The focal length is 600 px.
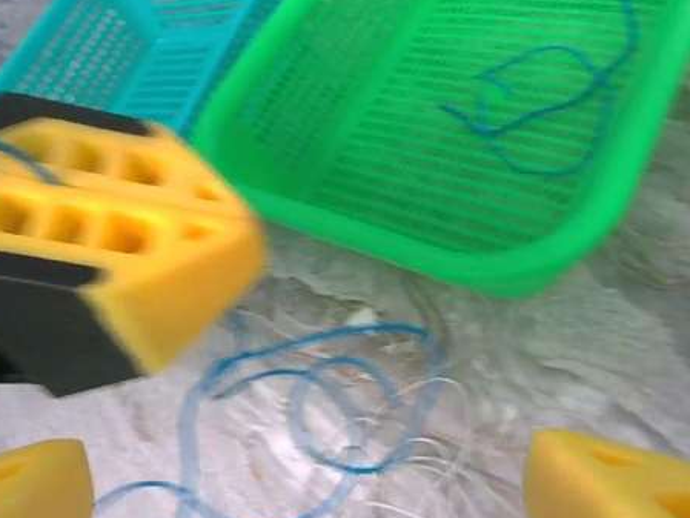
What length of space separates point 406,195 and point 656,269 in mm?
159

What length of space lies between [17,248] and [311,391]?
27.8 centimetres

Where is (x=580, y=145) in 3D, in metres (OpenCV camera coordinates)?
(0.149, -0.073, 0.391)

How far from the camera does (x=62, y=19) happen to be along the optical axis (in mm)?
555

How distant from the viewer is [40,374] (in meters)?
0.139

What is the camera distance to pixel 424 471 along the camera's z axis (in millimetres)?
329

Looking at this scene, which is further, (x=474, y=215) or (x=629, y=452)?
(x=474, y=215)

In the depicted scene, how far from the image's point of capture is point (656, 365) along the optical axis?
1.041 feet

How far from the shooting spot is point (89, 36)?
581mm

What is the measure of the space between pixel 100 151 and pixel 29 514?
3.36 inches

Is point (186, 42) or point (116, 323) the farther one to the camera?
point (186, 42)

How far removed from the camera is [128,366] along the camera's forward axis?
135mm

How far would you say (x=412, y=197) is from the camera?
0.417 metres

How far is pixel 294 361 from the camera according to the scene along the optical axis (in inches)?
15.33

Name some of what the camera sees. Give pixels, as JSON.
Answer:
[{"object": "blue cable", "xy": [314, 405]}, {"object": "green basket", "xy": [452, 251]}]

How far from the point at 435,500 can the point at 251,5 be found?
0.348m

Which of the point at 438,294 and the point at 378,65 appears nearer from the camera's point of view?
the point at 438,294

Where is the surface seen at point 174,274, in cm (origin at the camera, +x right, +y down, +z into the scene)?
(-3.5, 0.3, 12.1)
